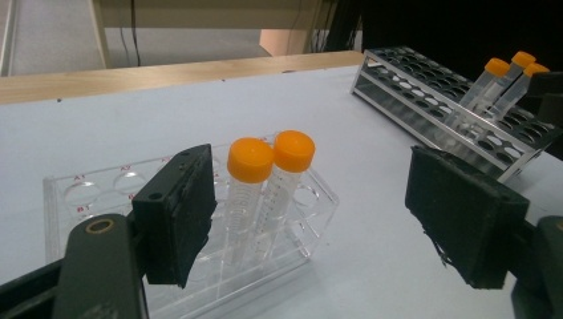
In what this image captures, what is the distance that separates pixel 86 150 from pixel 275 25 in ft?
5.208

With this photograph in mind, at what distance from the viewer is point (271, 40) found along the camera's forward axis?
225.8 cm

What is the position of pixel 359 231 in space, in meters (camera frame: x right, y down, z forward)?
(0.072, 0.066, 0.265)

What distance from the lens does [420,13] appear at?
1140mm

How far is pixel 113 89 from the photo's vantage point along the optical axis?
38.6 cm

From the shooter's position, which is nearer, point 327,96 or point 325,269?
point 325,269

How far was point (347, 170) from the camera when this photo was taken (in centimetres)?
32.6

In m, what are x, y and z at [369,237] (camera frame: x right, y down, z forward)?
(0.081, 0.071, 0.263)

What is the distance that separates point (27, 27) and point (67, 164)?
2.303 metres

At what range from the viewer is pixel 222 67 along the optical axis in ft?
1.625

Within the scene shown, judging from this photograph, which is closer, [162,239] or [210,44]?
[162,239]

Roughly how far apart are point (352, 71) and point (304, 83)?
0.417 ft

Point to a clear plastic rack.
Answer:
(80, 200)

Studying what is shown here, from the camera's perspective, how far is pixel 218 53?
2094 millimetres

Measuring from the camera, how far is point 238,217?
0.154 m

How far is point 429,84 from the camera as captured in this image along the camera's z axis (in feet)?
1.221

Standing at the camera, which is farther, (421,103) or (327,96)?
(327,96)

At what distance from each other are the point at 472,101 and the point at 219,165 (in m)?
0.304
